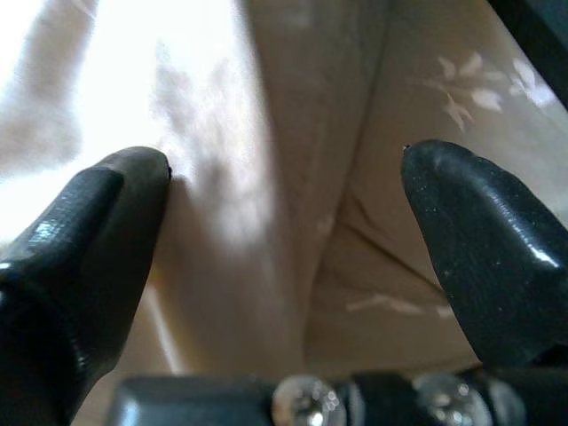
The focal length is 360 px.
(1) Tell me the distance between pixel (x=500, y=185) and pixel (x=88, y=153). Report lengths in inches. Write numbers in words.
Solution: four inches
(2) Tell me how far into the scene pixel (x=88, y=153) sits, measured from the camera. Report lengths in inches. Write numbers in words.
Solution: four inches
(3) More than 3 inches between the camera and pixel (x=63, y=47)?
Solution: yes
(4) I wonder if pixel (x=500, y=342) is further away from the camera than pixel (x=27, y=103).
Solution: no
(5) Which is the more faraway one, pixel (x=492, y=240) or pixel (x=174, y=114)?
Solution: pixel (x=174, y=114)
